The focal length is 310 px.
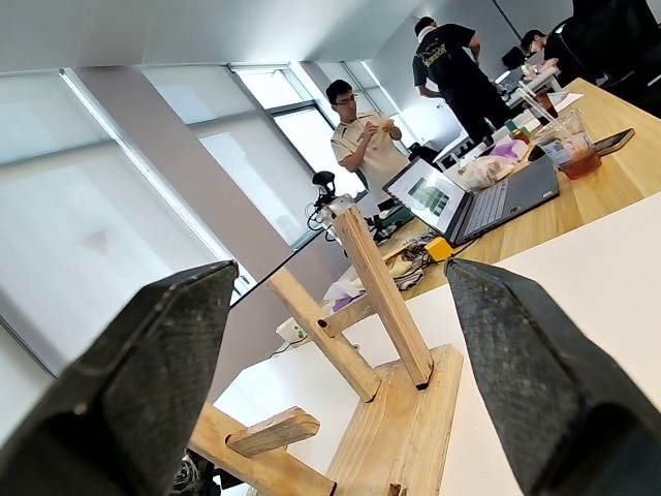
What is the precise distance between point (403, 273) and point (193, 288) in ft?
2.487

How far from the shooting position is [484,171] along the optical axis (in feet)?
3.240

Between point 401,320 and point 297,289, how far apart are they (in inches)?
5.24

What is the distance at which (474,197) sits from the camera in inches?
38.08

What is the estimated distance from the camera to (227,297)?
92 mm

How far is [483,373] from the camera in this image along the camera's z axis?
0.262 ft

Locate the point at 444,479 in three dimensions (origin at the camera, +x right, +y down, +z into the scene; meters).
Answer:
(0.093, 0.193, 0.272)

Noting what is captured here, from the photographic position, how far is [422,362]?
35.6cm

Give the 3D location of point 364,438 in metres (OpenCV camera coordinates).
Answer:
(0.030, 0.205, 0.355)

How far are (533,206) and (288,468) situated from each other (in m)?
0.633

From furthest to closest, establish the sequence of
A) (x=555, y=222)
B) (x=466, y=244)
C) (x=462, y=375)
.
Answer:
1. (x=466, y=244)
2. (x=555, y=222)
3. (x=462, y=375)

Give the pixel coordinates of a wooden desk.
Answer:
[604, 181]

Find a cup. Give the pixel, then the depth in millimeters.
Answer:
[578,155], 586 millimeters

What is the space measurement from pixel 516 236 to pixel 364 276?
1.328ft

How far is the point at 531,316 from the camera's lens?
6.2cm

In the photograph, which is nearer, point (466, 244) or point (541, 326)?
point (541, 326)

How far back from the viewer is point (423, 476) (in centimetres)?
27.3

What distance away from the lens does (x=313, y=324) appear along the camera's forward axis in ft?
1.263

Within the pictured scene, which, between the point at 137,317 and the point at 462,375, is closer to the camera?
the point at 137,317

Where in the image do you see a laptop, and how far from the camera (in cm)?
[465,202], 96.6 cm
